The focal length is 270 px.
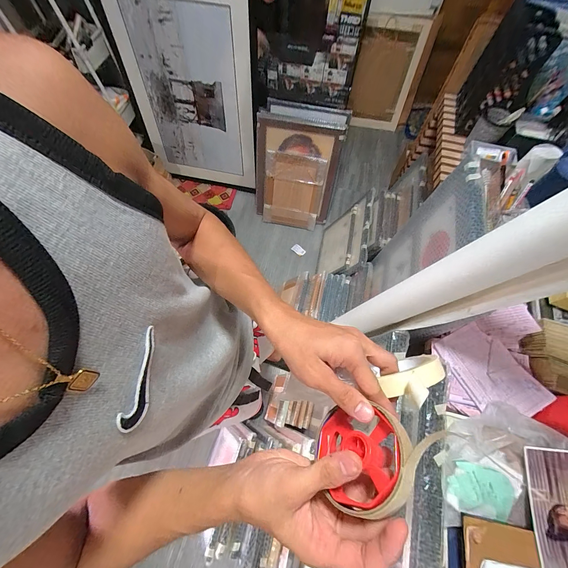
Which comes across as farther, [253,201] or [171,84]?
[253,201]

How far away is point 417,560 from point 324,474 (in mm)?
448

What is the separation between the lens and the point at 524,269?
1.381 feet

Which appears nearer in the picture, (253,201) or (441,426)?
(441,426)

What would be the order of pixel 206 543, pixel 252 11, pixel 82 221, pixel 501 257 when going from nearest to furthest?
pixel 82 221 → pixel 501 257 → pixel 206 543 → pixel 252 11

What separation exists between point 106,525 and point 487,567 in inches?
22.25

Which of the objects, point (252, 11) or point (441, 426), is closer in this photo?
point (441, 426)

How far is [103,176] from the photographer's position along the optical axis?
0.168m

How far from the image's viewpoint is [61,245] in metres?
0.147

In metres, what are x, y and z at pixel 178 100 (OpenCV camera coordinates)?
(-0.558, -0.970, 1.412)

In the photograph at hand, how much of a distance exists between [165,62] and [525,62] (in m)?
1.408

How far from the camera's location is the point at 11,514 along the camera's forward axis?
144mm

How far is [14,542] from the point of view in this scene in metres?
0.150

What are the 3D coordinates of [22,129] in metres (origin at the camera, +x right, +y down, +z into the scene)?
(-0.137, -0.081, 0.141)

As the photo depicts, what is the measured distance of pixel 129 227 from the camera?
184 mm

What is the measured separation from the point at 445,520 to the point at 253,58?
1.728 m

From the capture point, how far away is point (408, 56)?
2.065 metres

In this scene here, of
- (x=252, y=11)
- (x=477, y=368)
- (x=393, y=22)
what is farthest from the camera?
(x=393, y=22)

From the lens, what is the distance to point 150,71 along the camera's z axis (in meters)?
1.315

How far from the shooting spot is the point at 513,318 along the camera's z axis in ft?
2.027

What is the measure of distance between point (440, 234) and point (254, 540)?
1.034 m

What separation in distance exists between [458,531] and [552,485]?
188mm

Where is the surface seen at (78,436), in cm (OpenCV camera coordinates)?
(-13.0, 9.6, 16.9)
